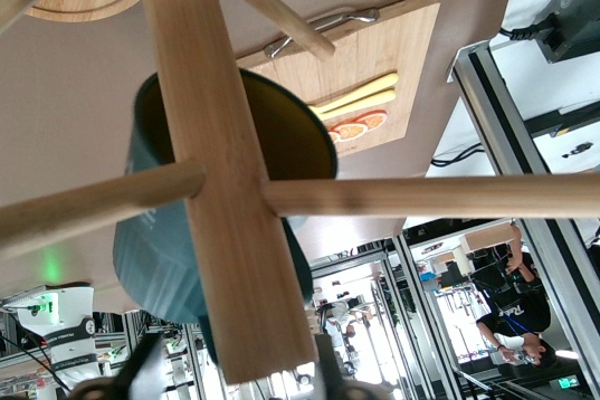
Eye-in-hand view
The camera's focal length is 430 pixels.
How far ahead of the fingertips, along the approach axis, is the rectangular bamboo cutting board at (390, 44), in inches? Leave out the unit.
13
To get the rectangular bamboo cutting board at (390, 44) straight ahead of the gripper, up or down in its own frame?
up
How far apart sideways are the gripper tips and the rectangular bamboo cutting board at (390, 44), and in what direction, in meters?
right: 0.15
